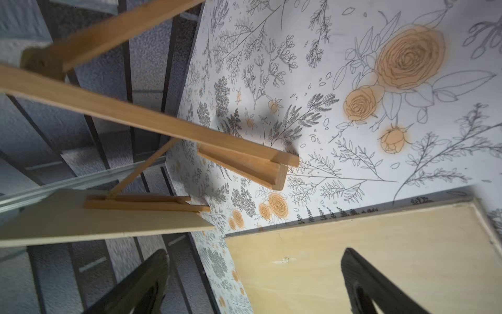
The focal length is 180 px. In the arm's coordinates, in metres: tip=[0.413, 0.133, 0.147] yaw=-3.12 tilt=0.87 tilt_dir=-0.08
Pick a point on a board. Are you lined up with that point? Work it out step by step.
Board: pixel (433, 246)
Going straight down, the gripper lands at: (357, 178)
Gap right in the picture ~ 0.064 m
Gap up in the picture ~ -0.031 m
Picture right, in the arm's axes = (cos(yaw), sin(yaw)) = (cos(-3.12), sin(-3.12)) = (-1.000, -0.022)
Picture up, in the arm's axes = (-sin(yaw), cos(yaw)) = (0.022, -1.000)
Move = gap right * picture right + gap up * picture up = 0.064 * (-1.000, -0.022) + (-0.031) * (0.022, -1.000) = (-0.065, 0.030) m
Goal = tip + move = (0.413, 0.133) + (-0.065, 0.030) = (0.348, 0.163) m
Length of the move = sqrt((-0.065)**2 + 0.030**2) = 0.072 m
Lined up (within 0.02 m)? 0.072 >= 0.02, so no
